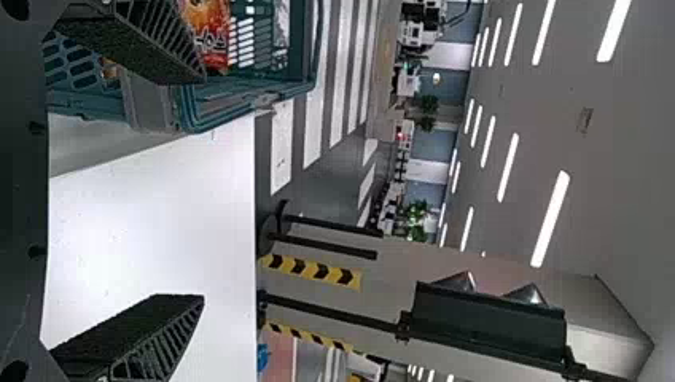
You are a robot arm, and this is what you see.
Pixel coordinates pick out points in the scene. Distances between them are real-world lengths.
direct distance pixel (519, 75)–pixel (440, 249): 16.1 feet.
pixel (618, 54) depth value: 10.4 feet.
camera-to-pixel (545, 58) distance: 17.1 feet.
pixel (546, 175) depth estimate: 14.3 feet.
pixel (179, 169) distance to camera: 1.6 feet.
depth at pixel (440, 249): 10.5 feet.
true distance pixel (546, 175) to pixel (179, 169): 15.9 feet.
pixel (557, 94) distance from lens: 14.6 feet.
